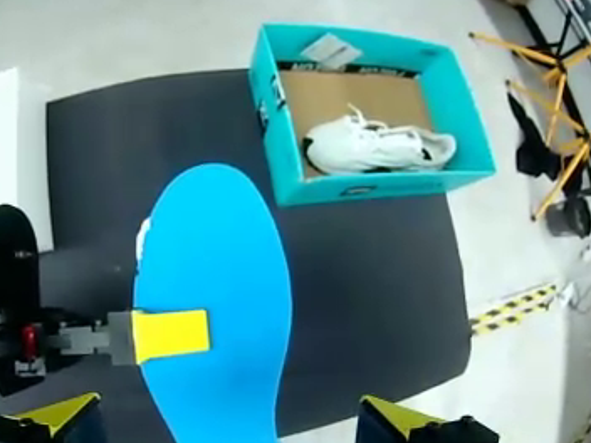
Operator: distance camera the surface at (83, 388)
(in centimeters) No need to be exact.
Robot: 48
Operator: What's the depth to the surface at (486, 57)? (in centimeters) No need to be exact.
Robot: 207
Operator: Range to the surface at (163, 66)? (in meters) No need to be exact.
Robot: 1.43
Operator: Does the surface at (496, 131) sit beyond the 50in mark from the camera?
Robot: yep
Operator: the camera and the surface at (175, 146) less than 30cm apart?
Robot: nope
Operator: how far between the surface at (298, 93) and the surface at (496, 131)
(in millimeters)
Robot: 1805
